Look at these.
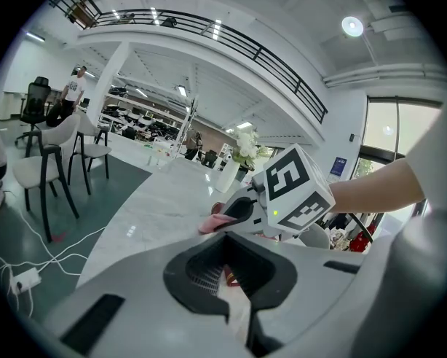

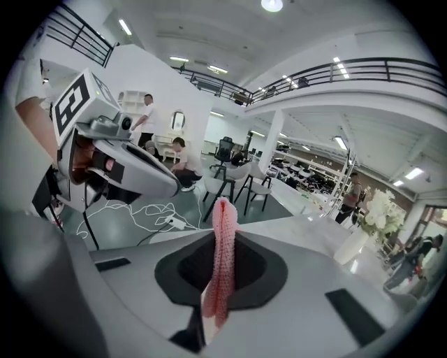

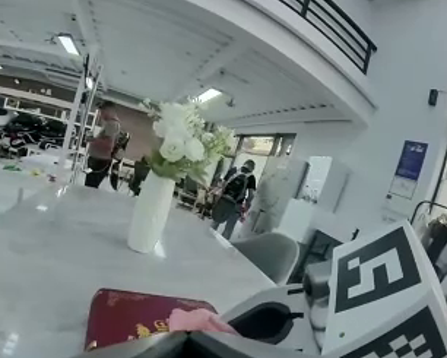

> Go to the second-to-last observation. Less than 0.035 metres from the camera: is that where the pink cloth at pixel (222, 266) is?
No.
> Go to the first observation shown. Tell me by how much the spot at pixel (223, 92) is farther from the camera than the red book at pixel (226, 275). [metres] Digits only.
2.64
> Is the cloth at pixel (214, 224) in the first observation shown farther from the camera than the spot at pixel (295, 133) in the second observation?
No.
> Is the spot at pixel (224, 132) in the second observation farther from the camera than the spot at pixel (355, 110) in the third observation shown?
Yes.
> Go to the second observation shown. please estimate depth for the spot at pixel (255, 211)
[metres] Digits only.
1.90
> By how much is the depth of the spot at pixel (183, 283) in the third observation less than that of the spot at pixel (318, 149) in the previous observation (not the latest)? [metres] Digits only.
1.78
